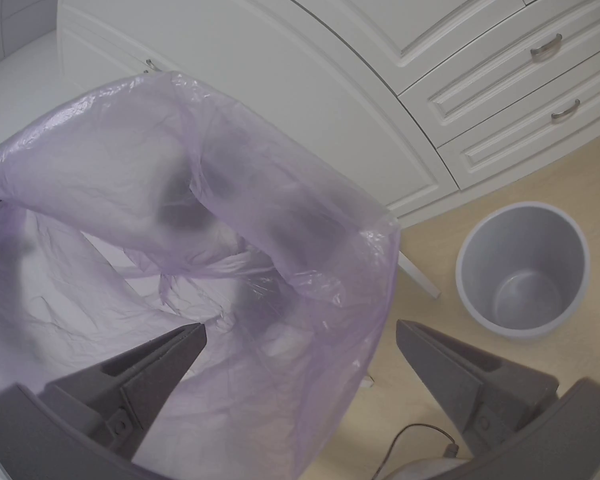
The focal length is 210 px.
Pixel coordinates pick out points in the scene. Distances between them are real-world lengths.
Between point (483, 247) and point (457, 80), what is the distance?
1.213 feet

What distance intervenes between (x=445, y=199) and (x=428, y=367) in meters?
0.714

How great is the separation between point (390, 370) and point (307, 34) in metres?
0.895

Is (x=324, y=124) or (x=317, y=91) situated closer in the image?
(x=317, y=91)

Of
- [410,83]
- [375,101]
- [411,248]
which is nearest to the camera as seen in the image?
[410,83]

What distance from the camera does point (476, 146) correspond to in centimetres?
41.7

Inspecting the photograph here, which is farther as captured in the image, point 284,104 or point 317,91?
point 284,104

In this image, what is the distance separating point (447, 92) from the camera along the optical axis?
0.342 meters

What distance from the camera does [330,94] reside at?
1.436 feet

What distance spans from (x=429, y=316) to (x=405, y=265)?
0.704 feet

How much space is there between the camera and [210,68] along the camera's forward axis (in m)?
0.433

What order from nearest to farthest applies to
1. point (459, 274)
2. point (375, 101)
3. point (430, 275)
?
point (459, 274), point (375, 101), point (430, 275)

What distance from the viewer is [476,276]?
33.7 cm

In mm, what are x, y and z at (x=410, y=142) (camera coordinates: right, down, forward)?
(304, -258, 482)

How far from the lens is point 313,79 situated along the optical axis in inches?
16.36

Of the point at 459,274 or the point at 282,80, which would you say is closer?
the point at 459,274

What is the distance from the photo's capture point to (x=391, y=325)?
60.8cm

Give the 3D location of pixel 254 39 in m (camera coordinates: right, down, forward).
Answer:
(-0.108, -0.478, 0.354)

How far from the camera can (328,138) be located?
54.9cm

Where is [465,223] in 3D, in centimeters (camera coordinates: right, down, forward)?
(53.9, -4.5, 55.8)

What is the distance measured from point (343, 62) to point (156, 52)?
1.867 feet

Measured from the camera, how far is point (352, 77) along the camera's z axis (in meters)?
0.390

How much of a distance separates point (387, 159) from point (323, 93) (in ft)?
0.855
